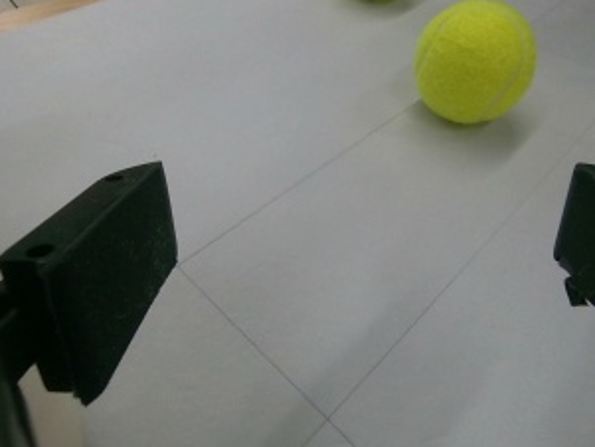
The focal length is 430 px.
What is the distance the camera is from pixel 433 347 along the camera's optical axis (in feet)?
0.51

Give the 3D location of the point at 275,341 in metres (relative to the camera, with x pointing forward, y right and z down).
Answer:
(0.160, -0.008, 0.043)

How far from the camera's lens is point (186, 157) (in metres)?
0.24

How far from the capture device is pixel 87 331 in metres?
0.07

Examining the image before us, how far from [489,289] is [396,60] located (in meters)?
0.20

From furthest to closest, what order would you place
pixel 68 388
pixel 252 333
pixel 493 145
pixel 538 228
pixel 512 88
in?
pixel 493 145, pixel 512 88, pixel 538 228, pixel 252 333, pixel 68 388

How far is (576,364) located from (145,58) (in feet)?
1.04

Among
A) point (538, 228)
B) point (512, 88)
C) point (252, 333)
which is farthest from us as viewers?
point (512, 88)

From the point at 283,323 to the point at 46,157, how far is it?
0.545ft

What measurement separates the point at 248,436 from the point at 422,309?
0.08 m

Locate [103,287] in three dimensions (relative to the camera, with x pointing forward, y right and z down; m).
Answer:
(0.073, -0.031, 0.011)

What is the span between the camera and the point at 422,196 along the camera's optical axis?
209 millimetres

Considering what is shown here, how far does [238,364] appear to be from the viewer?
155 millimetres

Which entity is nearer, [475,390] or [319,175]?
[475,390]

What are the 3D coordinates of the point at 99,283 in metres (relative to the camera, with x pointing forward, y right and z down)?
(0.073, -0.032, 0.010)

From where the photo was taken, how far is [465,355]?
15.2 centimetres

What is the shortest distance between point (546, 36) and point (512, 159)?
0.558ft

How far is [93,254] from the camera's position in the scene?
0.234 feet

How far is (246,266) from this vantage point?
0.18m

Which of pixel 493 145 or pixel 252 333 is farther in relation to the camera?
pixel 493 145

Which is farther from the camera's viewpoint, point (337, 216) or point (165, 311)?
point (337, 216)

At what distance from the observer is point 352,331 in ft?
0.53

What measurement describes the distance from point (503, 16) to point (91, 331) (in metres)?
0.23
